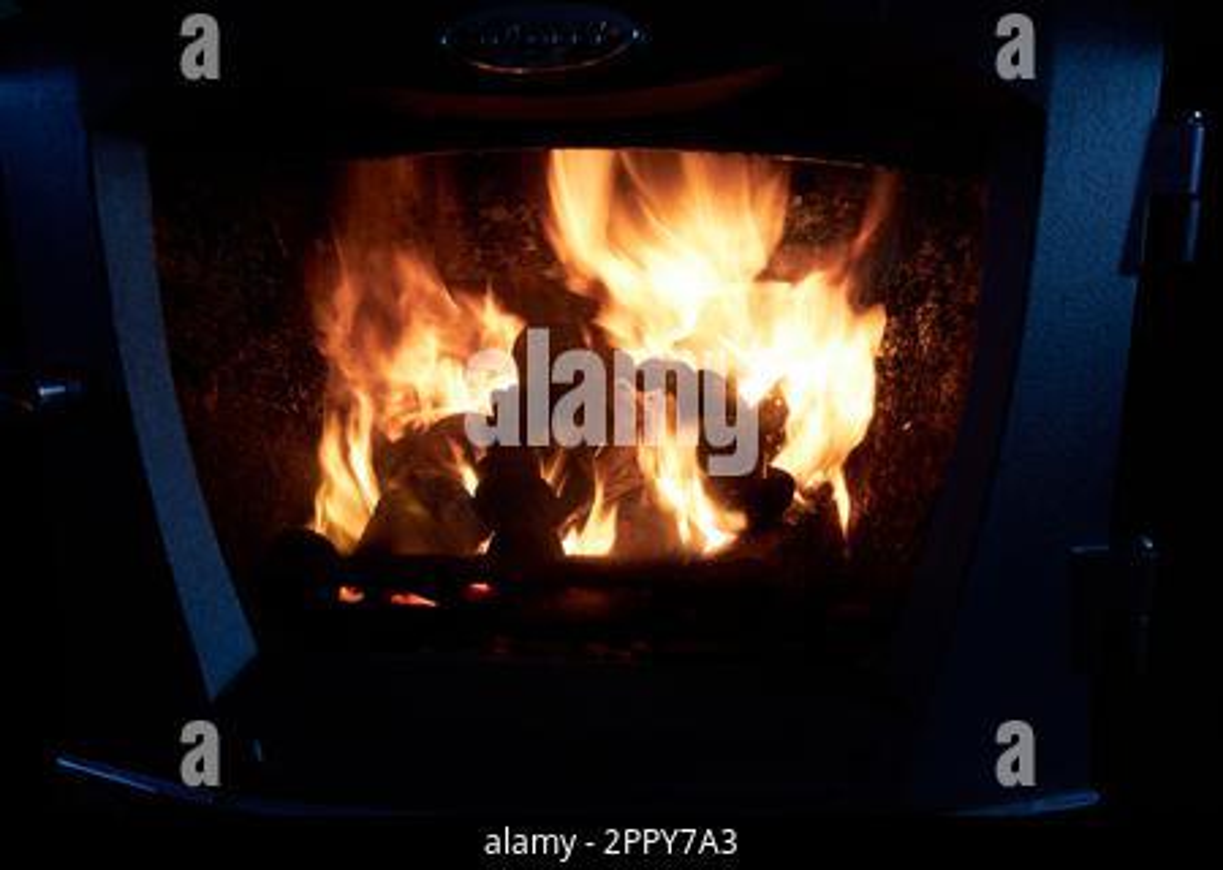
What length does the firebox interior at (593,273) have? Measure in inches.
approx. 15.9 in
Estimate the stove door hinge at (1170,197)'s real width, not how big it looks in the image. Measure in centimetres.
approx. 2.7 cm
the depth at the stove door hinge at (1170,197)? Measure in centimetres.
approx. 69.2 cm
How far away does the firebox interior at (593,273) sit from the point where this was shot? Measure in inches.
approx. 32.1 in
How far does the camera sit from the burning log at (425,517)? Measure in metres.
approx. 0.836 m
